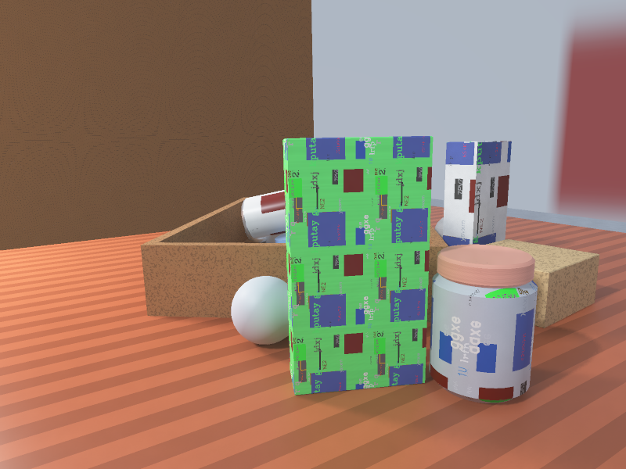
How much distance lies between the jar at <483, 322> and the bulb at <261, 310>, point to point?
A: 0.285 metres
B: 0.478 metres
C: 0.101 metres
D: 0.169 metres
D

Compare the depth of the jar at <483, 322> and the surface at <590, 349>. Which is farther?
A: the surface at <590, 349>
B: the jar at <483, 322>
A

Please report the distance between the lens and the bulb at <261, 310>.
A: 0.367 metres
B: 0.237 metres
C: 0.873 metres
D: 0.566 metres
A

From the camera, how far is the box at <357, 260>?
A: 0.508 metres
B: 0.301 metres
B

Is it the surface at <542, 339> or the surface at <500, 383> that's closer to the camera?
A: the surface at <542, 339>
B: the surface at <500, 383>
B

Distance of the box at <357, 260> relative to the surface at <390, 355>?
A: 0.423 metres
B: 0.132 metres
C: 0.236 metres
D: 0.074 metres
D

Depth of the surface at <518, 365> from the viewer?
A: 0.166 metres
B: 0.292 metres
B

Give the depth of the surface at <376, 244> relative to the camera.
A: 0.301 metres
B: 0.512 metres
A

